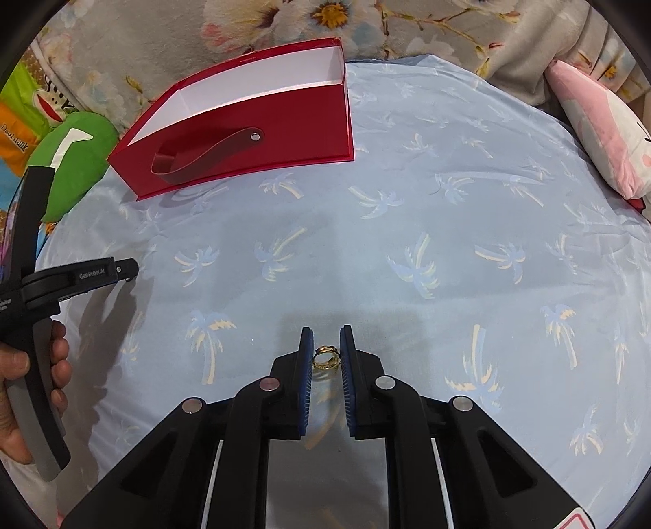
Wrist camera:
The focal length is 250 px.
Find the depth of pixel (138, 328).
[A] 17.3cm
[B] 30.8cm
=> [A]
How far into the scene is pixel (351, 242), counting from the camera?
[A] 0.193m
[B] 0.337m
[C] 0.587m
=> [A]
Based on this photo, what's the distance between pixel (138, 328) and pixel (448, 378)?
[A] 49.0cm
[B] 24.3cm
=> [B]
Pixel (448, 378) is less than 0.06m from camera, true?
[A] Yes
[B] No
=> [B]
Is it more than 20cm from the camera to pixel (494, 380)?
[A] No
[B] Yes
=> [A]
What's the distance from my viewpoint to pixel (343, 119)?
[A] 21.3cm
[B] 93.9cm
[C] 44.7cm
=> [A]
